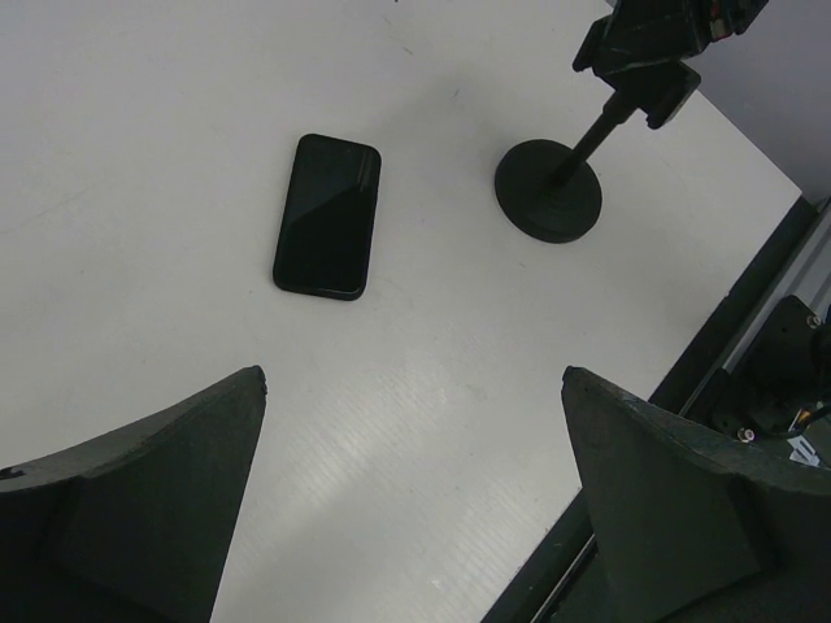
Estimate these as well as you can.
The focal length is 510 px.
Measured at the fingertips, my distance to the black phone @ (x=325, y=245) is 29 centimetres.
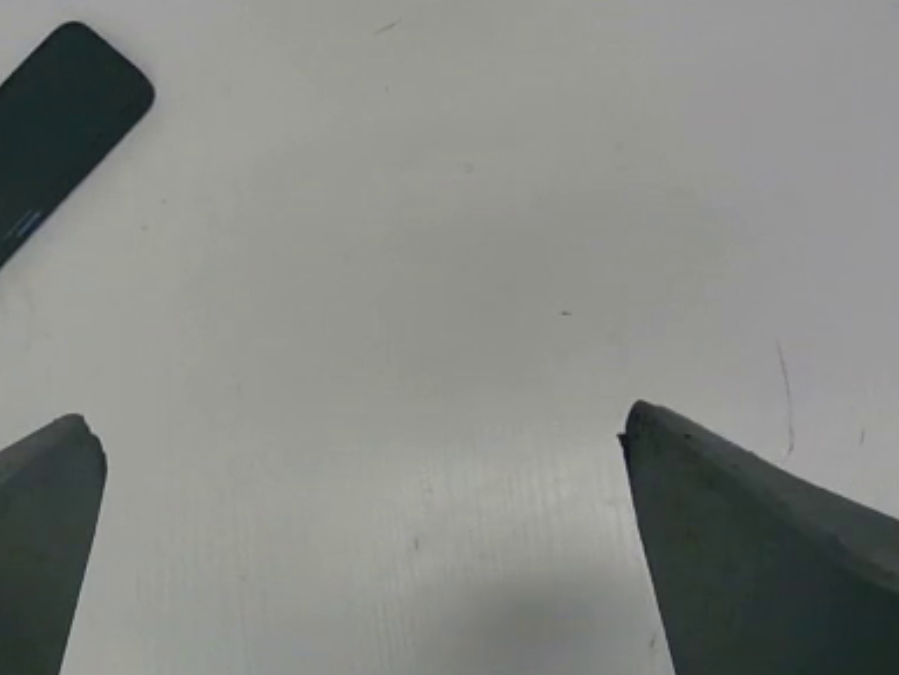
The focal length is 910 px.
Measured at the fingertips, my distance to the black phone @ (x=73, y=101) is 38 centimetres.
